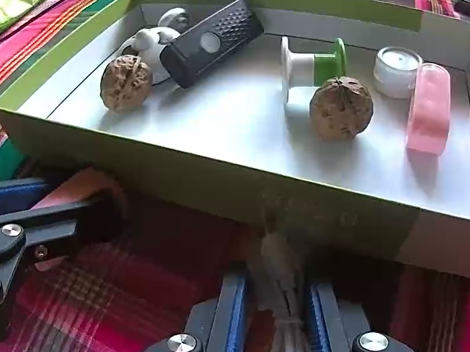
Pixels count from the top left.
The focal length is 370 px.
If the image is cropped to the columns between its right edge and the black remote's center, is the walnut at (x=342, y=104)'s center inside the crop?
yes

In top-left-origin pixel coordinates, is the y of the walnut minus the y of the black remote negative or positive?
positive

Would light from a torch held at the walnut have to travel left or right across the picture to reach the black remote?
left

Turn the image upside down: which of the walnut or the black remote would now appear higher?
the walnut

